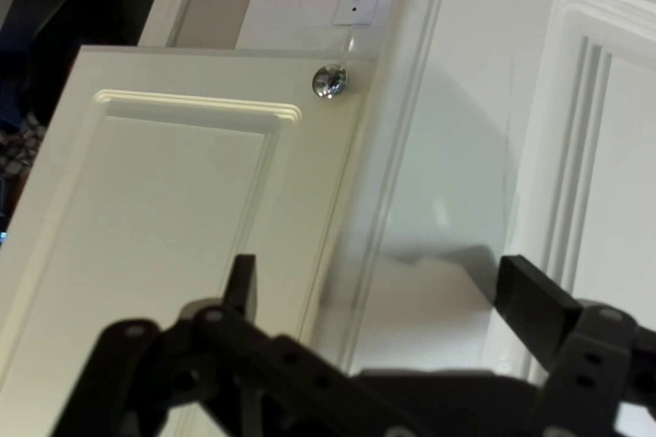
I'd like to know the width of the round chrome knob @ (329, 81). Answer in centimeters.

3.1 centimeters wide.

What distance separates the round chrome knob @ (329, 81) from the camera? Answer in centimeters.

Close to 37.1 centimeters.

